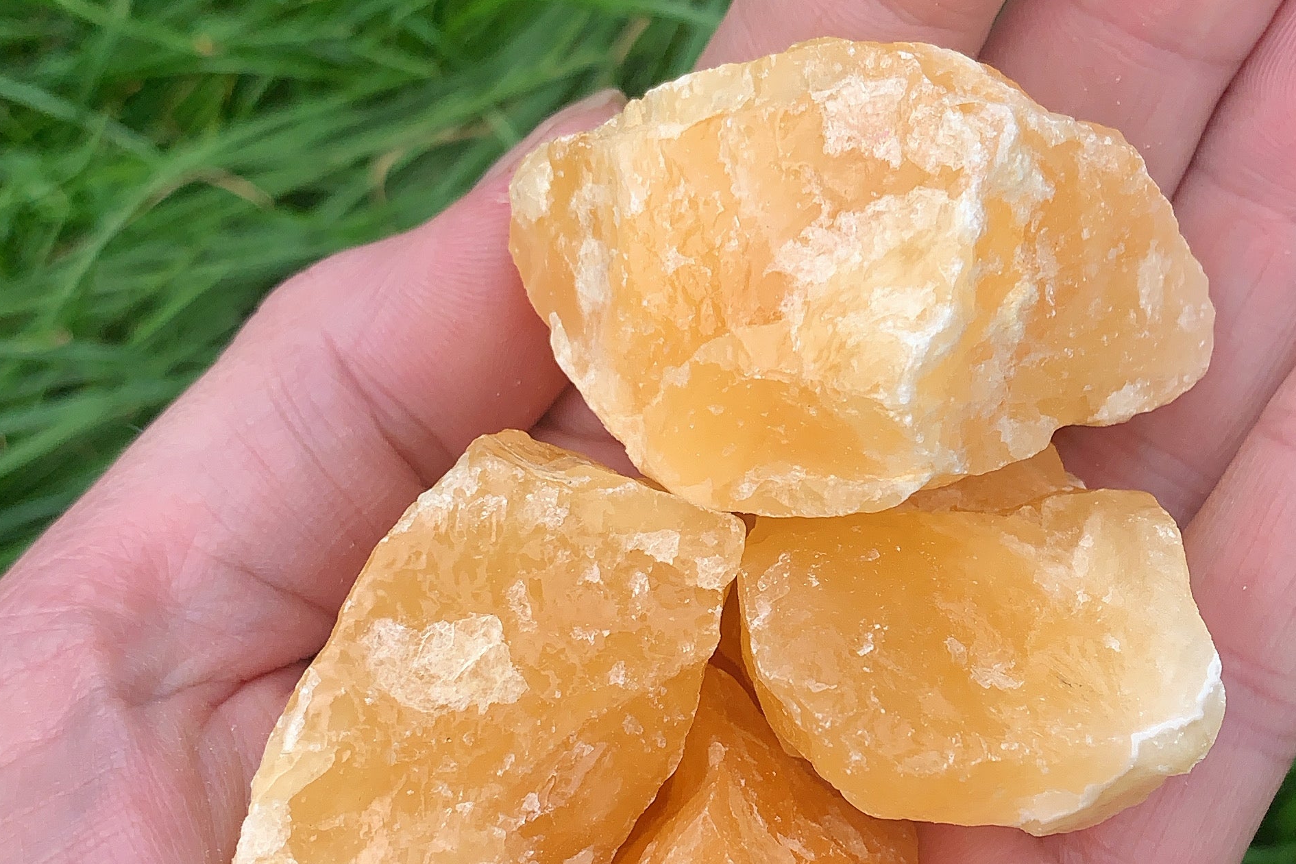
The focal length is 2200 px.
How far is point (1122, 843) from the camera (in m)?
0.195
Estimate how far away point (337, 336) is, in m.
0.191
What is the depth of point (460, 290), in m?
0.191
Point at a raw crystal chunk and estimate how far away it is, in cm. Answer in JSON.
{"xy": [854, 276], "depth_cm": 17.2}
